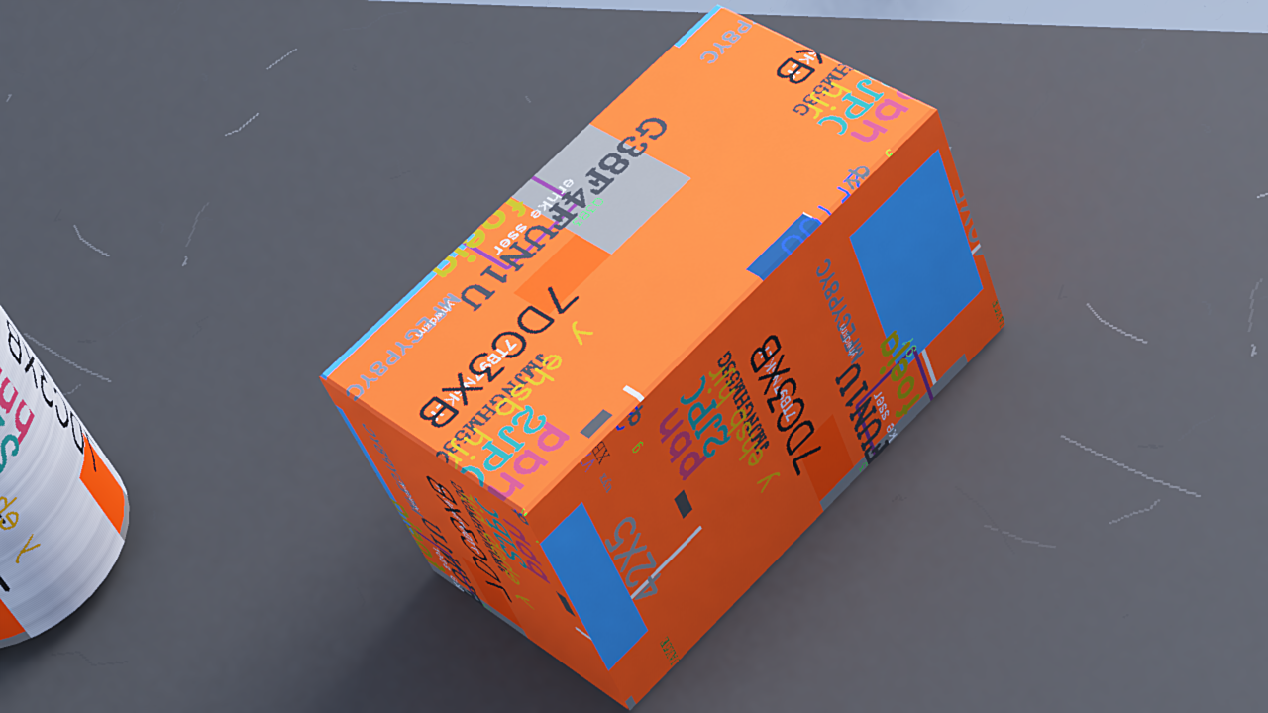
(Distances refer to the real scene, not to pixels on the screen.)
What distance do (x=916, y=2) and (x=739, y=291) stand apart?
1.57 m

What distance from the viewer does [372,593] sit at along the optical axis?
67.6 cm

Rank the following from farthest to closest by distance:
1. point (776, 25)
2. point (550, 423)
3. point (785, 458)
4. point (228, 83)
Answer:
point (228, 83)
point (776, 25)
point (785, 458)
point (550, 423)

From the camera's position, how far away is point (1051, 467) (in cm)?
64.2

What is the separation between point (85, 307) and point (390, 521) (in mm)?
127

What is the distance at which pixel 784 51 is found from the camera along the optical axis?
644 mm

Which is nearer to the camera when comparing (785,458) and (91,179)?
(785,458)

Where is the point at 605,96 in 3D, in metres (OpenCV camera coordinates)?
(-0.007, -0.067, 0.760)

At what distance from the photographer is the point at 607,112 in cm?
64.8

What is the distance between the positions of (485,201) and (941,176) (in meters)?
0.16

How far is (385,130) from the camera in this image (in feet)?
2.55

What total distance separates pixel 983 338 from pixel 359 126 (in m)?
0.20

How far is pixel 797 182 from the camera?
24.29 inches

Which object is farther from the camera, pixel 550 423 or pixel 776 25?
pixel 776 25

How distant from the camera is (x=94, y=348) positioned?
2.482 feet

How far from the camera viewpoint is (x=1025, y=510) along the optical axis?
2.089 feet

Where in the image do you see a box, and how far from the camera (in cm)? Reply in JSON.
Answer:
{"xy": [674, 348], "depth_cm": 59.8}

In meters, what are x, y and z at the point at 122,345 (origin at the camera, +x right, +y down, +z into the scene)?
(-0.130, -0.003, 0.754)
